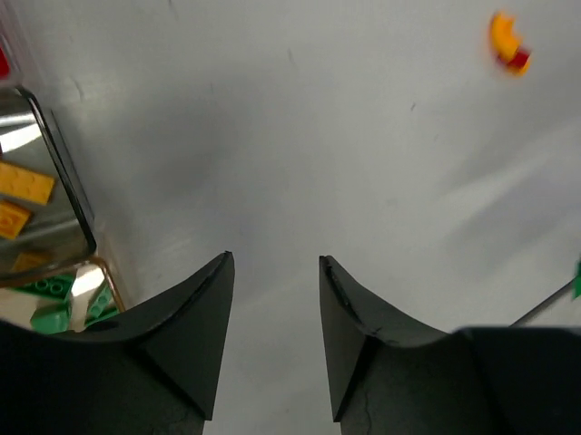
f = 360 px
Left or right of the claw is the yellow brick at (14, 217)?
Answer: left
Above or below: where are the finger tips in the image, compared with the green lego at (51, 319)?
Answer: above
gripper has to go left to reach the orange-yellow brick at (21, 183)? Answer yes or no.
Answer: yes
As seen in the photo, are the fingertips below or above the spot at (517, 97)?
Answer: below
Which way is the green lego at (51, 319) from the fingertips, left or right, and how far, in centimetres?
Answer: 13.9 cm to the left
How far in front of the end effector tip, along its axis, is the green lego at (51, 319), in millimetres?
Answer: 6 mm
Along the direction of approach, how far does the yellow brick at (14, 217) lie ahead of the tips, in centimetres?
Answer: 4.5 cm
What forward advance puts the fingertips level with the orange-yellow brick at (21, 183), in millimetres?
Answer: 60 mm
